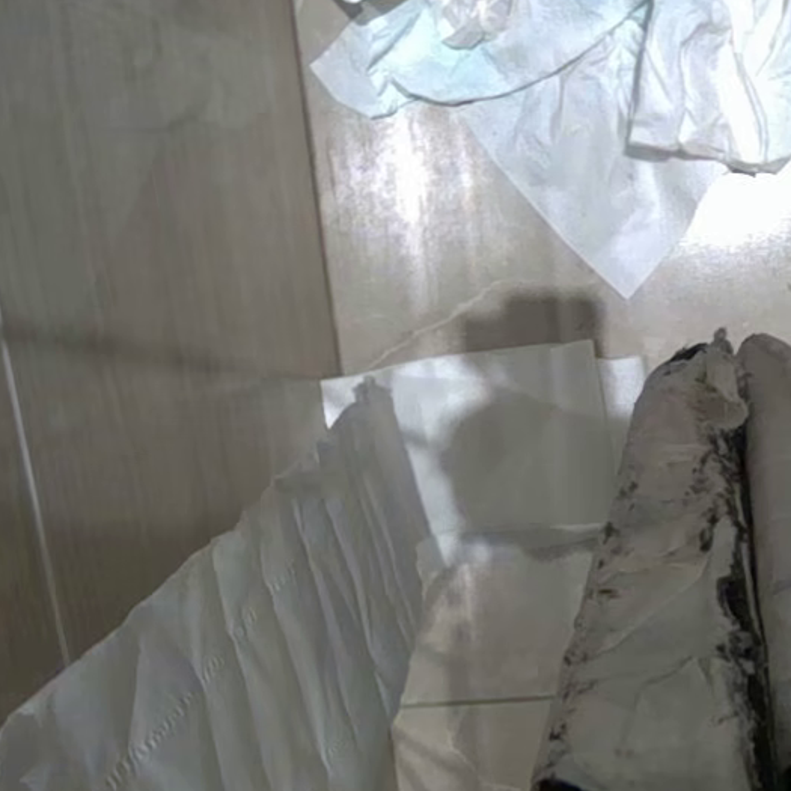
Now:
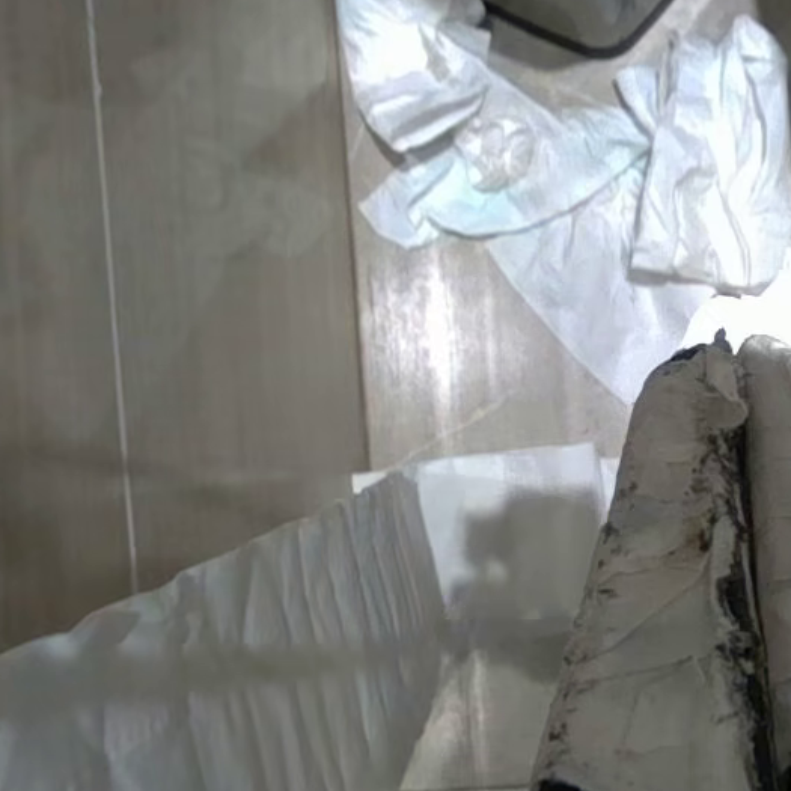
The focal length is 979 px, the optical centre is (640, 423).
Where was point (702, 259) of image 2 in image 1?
[712, 133]
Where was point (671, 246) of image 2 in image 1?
[676, 118]
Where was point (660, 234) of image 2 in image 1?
[663, 103]
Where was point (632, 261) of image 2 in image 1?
[630, 134]
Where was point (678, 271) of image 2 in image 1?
[684, 148]
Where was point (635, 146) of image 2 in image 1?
out of view
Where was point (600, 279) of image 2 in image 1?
[594, 153]
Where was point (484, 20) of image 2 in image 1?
out of view
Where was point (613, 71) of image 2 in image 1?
out of view
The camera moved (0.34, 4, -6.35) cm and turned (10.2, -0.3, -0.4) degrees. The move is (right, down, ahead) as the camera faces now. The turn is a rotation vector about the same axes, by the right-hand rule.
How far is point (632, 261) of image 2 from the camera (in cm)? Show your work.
Same point in image 1: (630, 134)
Lens distortion: small
Without the rotation = (630, 134) rotated by (-10.2, 0.3, 0.4) degrees = (637, 316)
Parallax in y = 316 - 261 = 55 px
Pixels from centre = 316 - 423 = -107 px
Depth = (focal length × move down - pixels from centre × move ahead) / parallax = (979 × 4 - (-107) × (-6.35)) / 55 = (3916 - 679.45) / 55 = 3236.55 / 55 = 58.8 cm
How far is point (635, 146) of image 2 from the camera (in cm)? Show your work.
Same point in image 1: out of view, so can't triangulate
Estimated depth ≈ 60.9 cm
